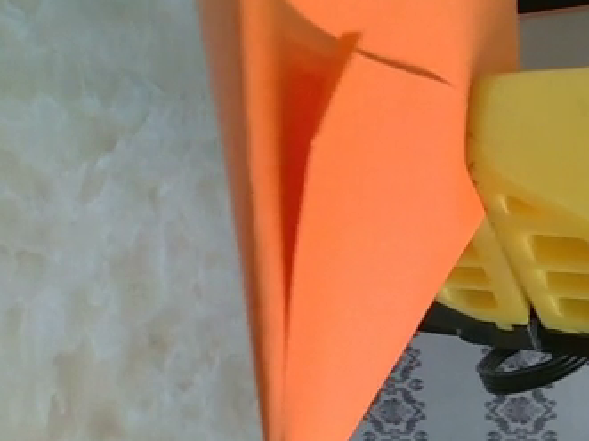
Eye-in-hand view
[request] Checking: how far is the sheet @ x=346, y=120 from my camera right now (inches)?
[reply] Maybe 3.0 inches.
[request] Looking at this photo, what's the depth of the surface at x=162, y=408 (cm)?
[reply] It's about 39.1 centimetres away.
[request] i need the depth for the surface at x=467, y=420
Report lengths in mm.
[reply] The camera is 734 millimetres from the surface at x=467, y=420.
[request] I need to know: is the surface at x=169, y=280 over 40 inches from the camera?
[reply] no
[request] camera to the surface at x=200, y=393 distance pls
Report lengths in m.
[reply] Estimated at 0.442 metres.
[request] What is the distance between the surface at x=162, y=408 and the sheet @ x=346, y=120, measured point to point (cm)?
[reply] I get 34.6 centimetres.
